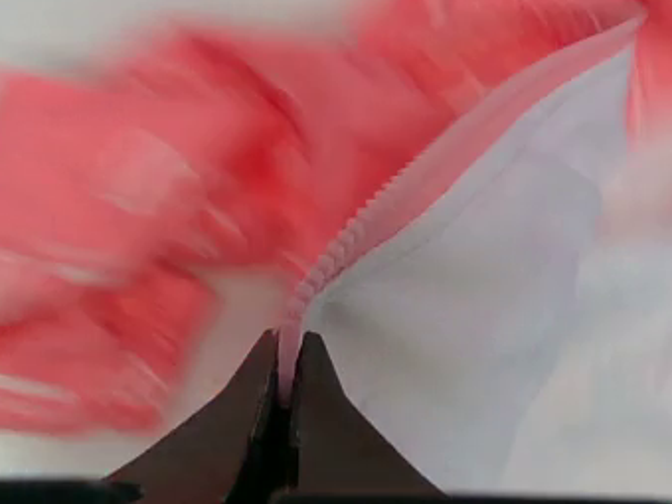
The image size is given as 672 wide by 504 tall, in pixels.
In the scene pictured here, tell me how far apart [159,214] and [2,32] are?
4.45 inches

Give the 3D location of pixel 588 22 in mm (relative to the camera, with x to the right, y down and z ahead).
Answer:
(135, -123, 415)

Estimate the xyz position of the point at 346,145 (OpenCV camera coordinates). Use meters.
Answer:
(0.005, -0.050, 0.362)

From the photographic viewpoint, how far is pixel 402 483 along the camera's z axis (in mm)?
81

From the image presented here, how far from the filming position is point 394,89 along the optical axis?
0.373 m

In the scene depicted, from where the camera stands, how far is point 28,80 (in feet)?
1.092

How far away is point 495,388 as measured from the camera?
0.394 meters

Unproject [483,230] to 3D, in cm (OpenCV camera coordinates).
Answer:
(7.2, -1.1, 38.0)

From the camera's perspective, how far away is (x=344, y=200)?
0.363m

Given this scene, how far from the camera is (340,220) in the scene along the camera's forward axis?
14.30 inches

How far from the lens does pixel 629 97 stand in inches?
16.65

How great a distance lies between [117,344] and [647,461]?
0.946 ft

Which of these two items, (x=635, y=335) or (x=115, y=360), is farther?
(x=635, y=335)

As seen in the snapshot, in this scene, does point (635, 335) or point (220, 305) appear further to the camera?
point (635, 335)

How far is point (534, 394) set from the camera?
0.404 meters

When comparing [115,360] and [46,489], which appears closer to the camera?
[46,489]

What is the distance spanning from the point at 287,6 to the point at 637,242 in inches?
8.78

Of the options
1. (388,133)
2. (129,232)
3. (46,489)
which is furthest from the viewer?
(388,133)

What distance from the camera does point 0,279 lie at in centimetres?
31.5

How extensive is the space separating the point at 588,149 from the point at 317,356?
1.056ft

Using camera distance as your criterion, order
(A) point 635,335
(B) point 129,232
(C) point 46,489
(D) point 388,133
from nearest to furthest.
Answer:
(C) point 46,489
(B) point 129,232
(D) point 388,133
(A) point 635,335

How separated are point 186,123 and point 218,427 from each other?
0.837 ft

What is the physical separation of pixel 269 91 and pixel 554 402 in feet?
0.711
